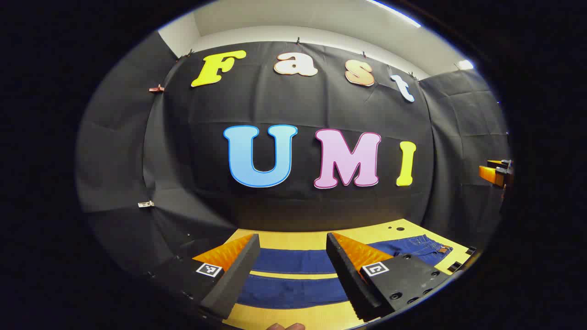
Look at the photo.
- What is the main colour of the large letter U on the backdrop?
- Light blue
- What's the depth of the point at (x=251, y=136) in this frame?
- 656 mm
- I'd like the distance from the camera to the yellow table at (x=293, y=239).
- 712 mm
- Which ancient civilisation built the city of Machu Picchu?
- Machu Picchu was built by the Inca civilisation.
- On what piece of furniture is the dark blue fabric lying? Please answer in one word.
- Table
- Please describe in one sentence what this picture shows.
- A fisheye view shows the two fingers of a gripper in front of a black curtain decorated with large letters spelling "Fast UMI".
